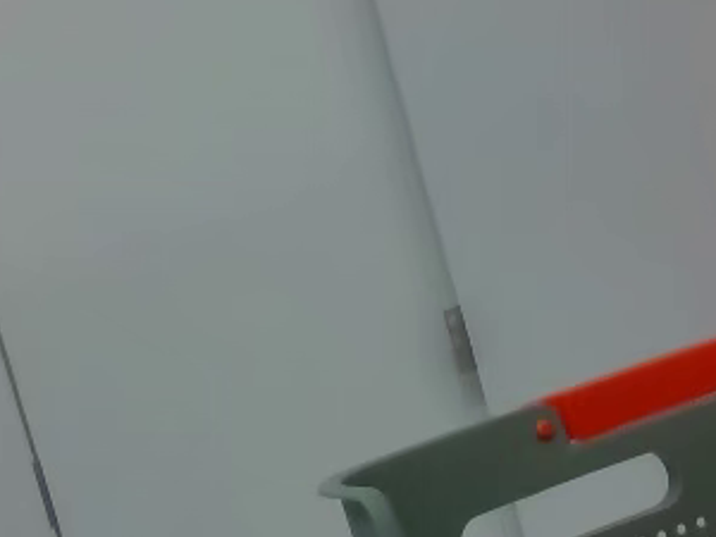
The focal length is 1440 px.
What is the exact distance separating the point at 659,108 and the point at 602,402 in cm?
22.3

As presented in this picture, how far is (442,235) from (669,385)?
1.196 feet

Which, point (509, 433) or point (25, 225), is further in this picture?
point (25, 225)

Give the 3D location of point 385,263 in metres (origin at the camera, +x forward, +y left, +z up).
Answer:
(1.024, -0.019, 0.003)

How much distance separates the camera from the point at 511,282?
3.181ft

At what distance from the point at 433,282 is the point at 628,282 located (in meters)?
0.190

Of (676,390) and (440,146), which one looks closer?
(676,390)

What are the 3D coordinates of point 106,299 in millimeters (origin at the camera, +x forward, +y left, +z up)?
(965, 169, -21)

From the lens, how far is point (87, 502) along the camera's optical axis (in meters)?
0.950

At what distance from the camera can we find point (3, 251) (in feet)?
3.103

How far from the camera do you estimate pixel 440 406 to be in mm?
1028

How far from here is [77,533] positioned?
0.946 metres

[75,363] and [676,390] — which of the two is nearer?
[676,390]

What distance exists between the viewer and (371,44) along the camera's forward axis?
3.368 ft

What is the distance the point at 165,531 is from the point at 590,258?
33.4 centimetres

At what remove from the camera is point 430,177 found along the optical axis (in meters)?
1.013

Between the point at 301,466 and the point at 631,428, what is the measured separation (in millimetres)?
378

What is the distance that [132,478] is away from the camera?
0.961 meters

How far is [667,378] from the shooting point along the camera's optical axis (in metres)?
0.674

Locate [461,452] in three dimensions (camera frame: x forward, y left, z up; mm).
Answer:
(625, -45, -79)

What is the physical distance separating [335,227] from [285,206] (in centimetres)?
3.9
